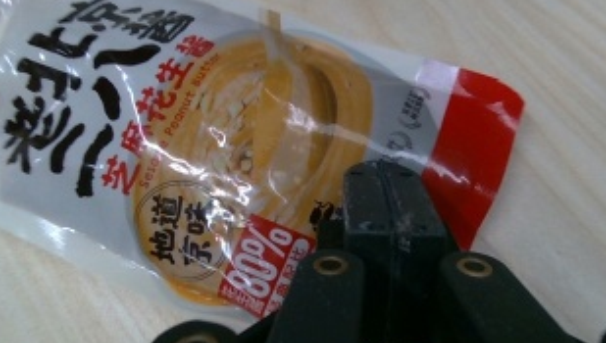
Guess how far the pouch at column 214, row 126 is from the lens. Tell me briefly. Around 4.5 inches.
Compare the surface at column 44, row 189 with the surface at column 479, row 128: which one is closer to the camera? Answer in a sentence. The surface at column 479, row 128 sits closer.
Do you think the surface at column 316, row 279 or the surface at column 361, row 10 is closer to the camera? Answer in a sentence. It looks like the surface at column 316, row 279 is nearer.
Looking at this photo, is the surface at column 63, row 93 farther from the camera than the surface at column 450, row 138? yes
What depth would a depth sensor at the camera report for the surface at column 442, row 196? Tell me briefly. 3.6 inches, roughly.
